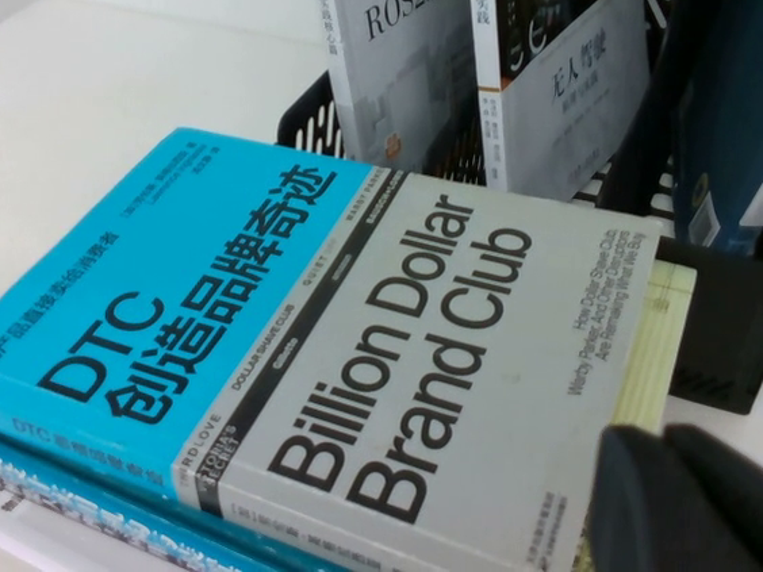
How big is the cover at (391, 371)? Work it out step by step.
Physical size: about 22.6 cm
Opposite edges: (6, 295), (610, 415)
Size in the image = sqrt((610 - 6)^2 + (415 - 295)^2) = 616 px
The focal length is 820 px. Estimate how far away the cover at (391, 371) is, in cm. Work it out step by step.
Depth = focal length * physical size / size in the image = 820 * 22.6 / 616 = 30.1 cm
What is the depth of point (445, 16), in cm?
50.4
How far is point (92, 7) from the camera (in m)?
0.77
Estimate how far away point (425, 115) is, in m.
0.51
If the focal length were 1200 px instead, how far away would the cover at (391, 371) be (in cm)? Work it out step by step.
Depth = focal length * physical size / size in the image = 1200 * 22.6 / 616 = 44.0 cm
